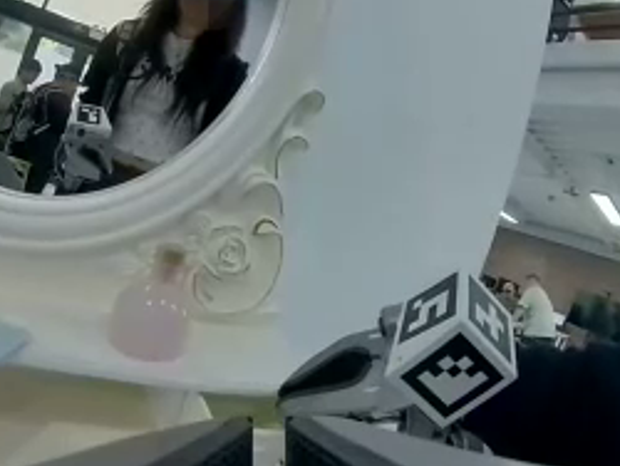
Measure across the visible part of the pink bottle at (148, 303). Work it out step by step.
Physical size ≈ 6.5 cm
Opposite edges: (115, 303), (184, 303)
Size in the image = 184 - 115 = 69 px
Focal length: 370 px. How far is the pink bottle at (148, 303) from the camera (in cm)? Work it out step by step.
Depth = focal length · physical size / size in the image = 370 · 6.5 / 69 = 34.9 cm
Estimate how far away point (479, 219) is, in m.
0.767
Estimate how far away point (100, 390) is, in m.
0.362
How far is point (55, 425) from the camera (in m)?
0.304
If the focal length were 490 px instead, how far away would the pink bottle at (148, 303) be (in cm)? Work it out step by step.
Depth = focal length · physical size / size in the image = 490 · 6.5 / 69 = 46.2 cm
